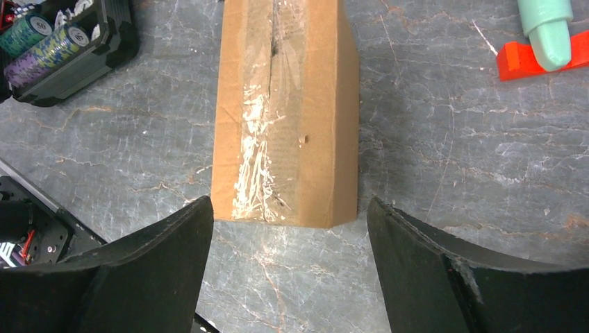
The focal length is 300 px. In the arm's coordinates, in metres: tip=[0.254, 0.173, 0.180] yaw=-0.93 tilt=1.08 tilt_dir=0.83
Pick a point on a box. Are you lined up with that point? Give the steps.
Box: at (285, 155)
Going straight down, the gripper lands at: (316, 204)
Offset right in the image ≈ -0.021 m
Offset up in the image ≈ 0.034 m
Image right, in the arm's axes = (cos(yaw), sin(yaw)) = (cos(-0.93), sin(-0.93)) = (0.598, -0.802)
Image up, in the arm's axes = (-sin(yaw), cos(yaw)) = (0.802, 0.598)
Move = offset right × image right + offset up × image up = -0.021 × (0.598, -0.802) + 0.034 × (0.802, 0.598) = (0.015, 0.037) m
Target = tip + move = (0.254, 0.173) + (0.015, 0.037) = (0.269, 0.210) m
Length of the move = √(0.015² + 0.037²) = 0.040 m
Lined up (within 0.02 m)? 0.040 ≥ 0.02, so no
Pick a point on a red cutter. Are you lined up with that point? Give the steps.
Red cutter: at (518, 65)
Going straight down, the gripper lands at: (316, 204)
Offset right in the image ≈ 0.153 m
Offset up in the image ≈ 0.119 m
Image right, in the arm's axes = (cos(yaw), sin(yaw)) = (cos(-0.93), sin(-0.93)) = (0.598, -0.802)
Image up, in the arm's axes = (-sin(yaw), cos(yaw)) = (0.802, 0.598)
Move = offset right × image right + offset up × image up = 0.153 × (0.598, -0.802) + 0.119 × (0.802, 0.598) = (0.187, -0.052) m
Target = tip + move = (0.254, 0.173) + (0.187, -0.052) = (0.441, 0.121) m
Length of the move = √(0.187² + (-0.052)²) = 0.194 m
Lined up (within 0.02 m)? 0.194 ≥ 0.02, so no
